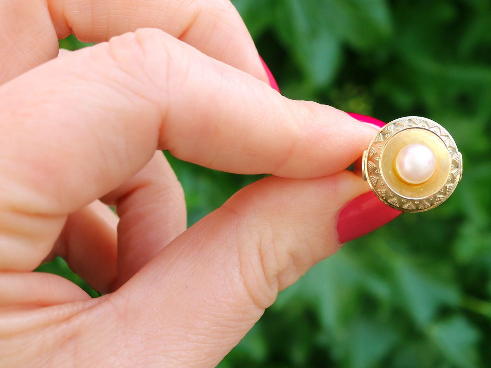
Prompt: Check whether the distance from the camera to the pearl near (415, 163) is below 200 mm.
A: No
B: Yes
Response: B

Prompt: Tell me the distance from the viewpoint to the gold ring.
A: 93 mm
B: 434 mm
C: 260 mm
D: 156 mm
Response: D

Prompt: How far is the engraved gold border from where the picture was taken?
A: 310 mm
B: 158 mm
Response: B

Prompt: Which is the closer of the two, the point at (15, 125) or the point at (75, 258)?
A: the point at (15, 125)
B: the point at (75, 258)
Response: A

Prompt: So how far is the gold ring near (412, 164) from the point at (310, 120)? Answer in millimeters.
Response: 22 mm

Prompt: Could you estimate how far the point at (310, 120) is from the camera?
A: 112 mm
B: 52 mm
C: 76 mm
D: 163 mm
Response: D

